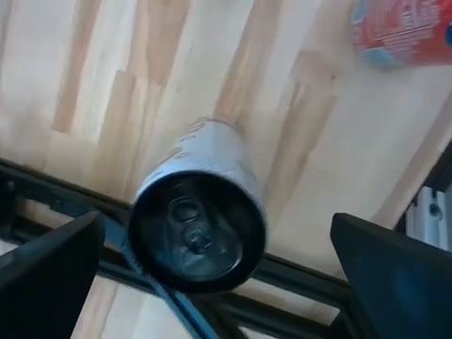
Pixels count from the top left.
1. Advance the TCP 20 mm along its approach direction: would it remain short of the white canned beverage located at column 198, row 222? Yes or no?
No
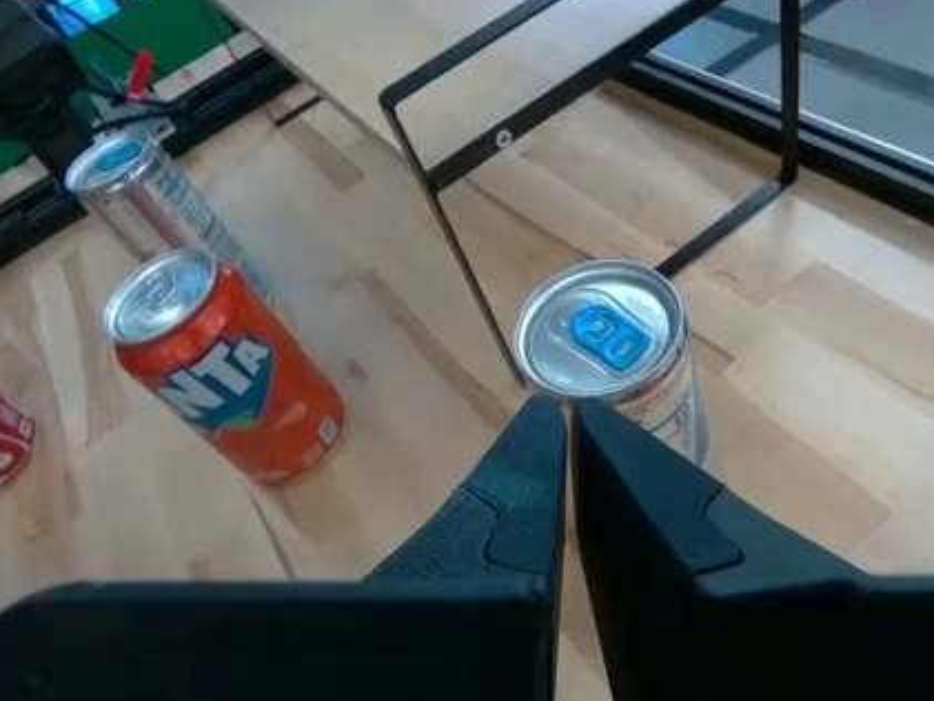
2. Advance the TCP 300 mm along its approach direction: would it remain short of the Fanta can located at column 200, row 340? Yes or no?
No
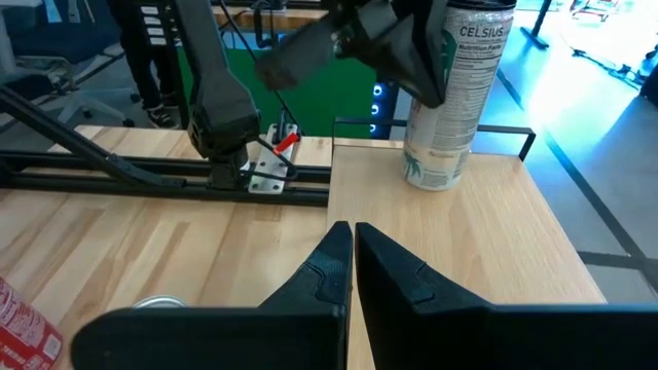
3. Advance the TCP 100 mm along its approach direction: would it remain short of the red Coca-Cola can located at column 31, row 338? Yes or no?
Yes
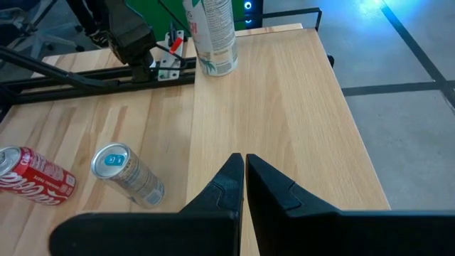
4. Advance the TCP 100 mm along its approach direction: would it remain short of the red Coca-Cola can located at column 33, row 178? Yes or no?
Yes
